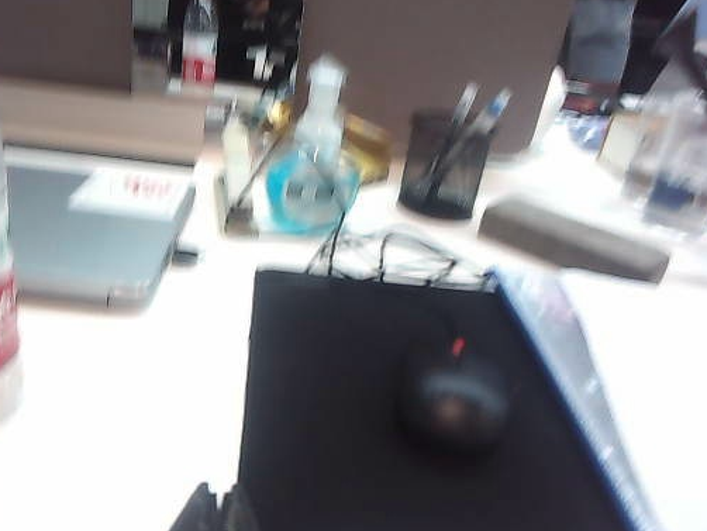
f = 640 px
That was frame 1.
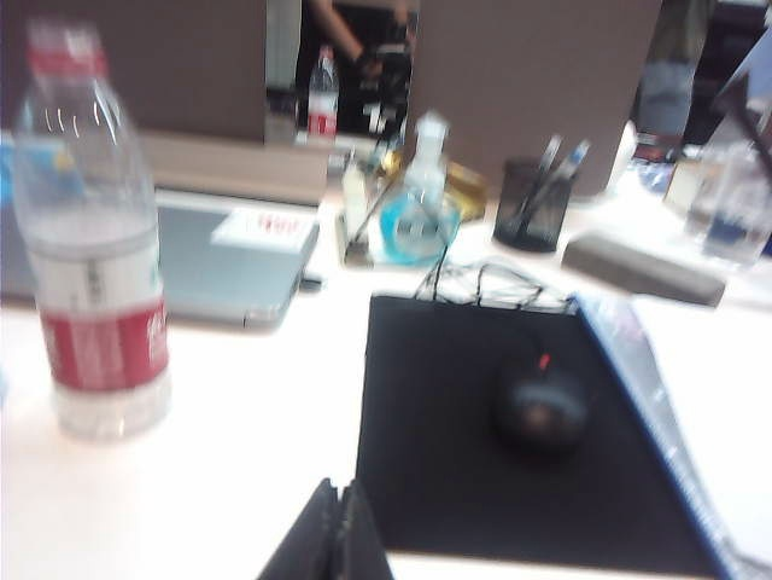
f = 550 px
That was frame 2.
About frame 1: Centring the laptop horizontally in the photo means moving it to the right.
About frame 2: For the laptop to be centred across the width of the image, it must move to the right.
